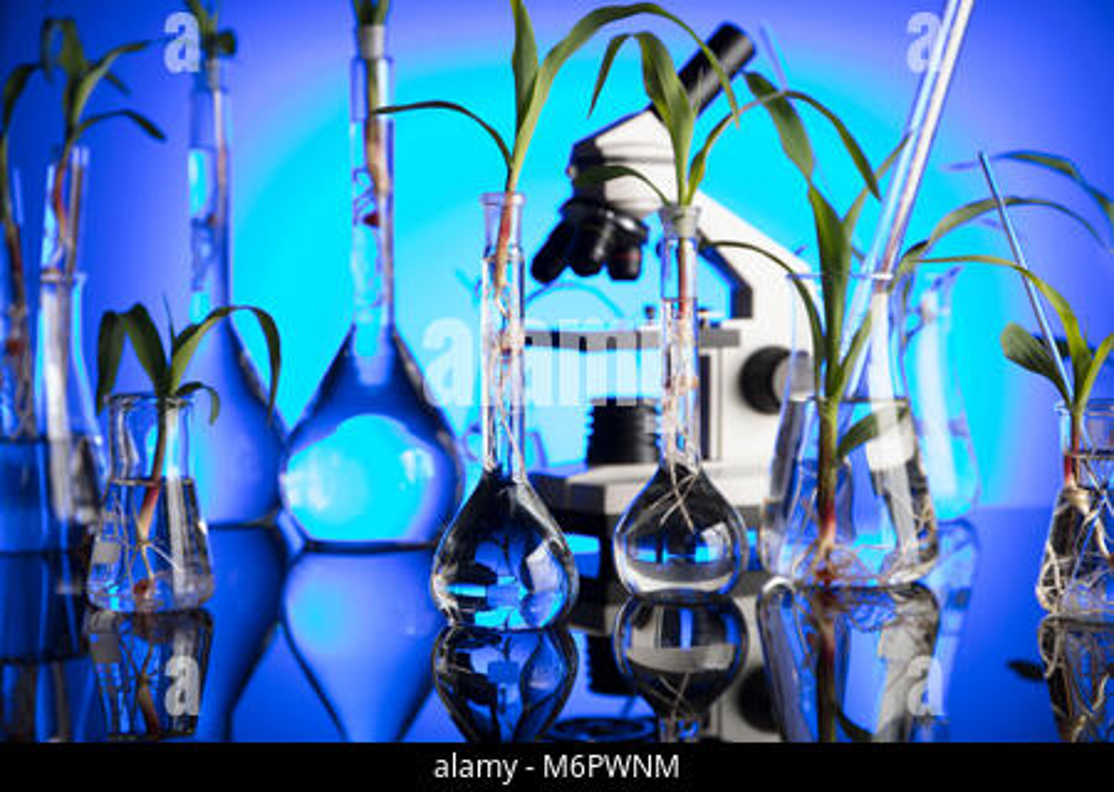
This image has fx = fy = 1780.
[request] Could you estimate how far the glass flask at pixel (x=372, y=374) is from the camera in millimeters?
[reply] 1004 mm
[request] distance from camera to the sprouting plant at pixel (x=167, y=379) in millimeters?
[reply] 883 mm
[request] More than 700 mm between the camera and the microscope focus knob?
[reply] yes
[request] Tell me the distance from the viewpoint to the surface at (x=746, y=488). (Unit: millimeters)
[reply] 1047 mm
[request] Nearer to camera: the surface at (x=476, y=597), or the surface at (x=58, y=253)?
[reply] the surface at (x=476, y=597)
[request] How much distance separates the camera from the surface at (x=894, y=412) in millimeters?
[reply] 911 mm
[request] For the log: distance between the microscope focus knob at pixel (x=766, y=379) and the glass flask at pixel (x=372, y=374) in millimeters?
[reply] 247 mm
